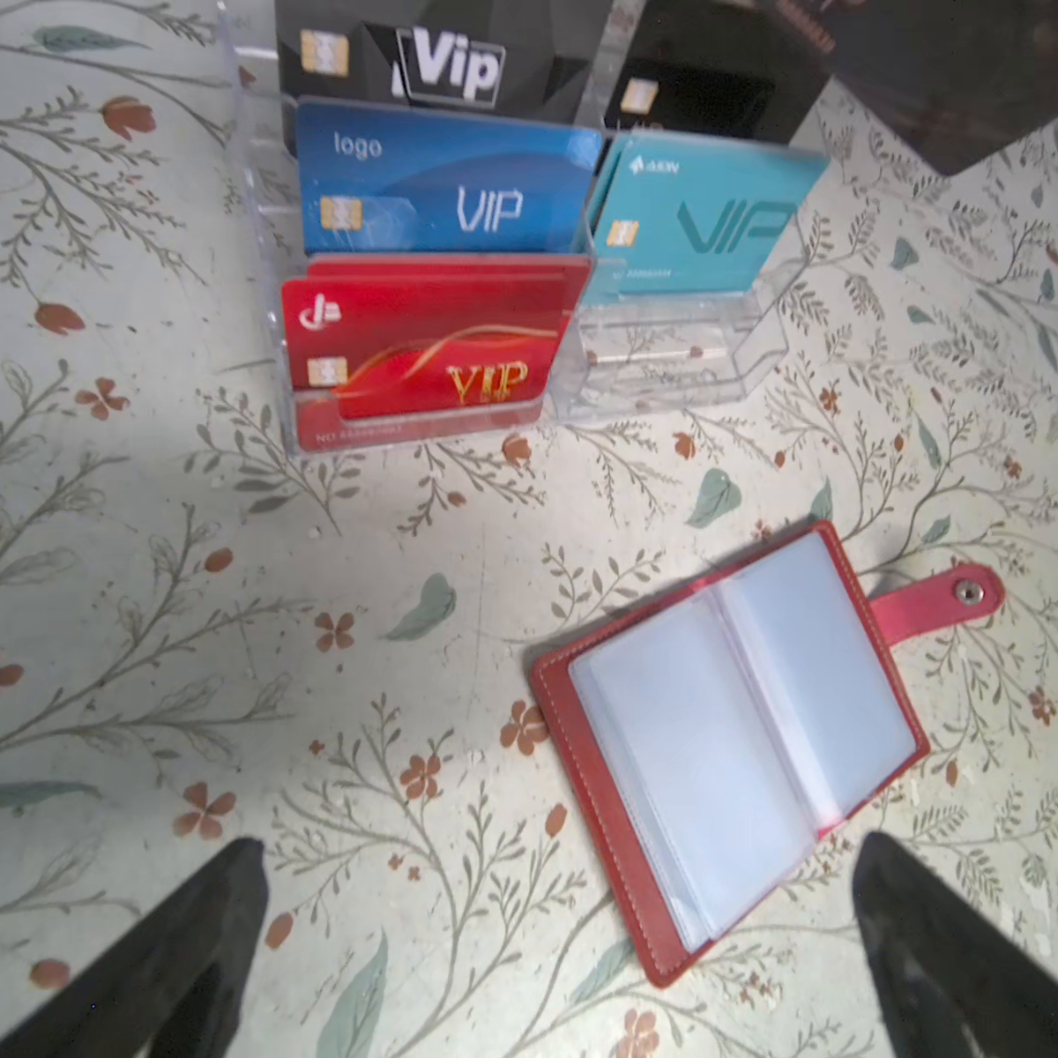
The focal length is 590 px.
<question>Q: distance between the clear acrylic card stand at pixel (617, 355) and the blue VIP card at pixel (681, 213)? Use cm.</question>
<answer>About 6.0cm</answer>
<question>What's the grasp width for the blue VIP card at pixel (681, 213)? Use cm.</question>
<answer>About 5.9cm</answer>
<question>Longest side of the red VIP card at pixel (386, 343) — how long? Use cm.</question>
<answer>About 8.6cm</answer>
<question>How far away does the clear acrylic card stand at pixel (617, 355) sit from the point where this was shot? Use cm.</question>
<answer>About 25.3cm</answer>
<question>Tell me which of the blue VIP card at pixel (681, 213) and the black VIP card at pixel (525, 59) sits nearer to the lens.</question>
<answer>The black VIP card</answer>
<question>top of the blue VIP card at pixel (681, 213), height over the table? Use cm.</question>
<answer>About 7.6cm</answer>
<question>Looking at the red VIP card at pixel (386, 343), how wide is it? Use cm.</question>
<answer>About 4.4cm</answer>
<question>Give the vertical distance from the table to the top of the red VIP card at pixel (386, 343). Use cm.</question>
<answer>About 5.1cm</answer>
